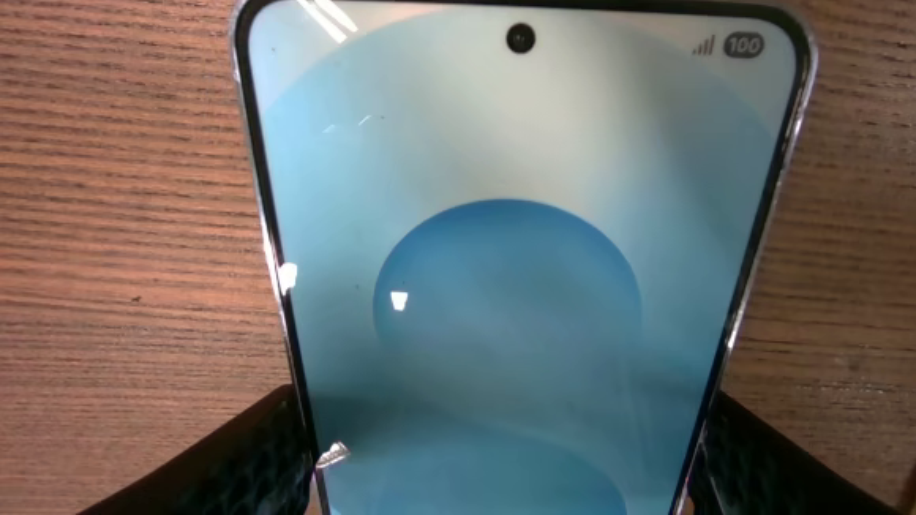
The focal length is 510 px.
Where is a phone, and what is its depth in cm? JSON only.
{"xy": [521, 141], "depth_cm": 6.4}
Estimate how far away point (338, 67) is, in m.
0.060
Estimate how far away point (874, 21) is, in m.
0.083
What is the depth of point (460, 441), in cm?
8.7
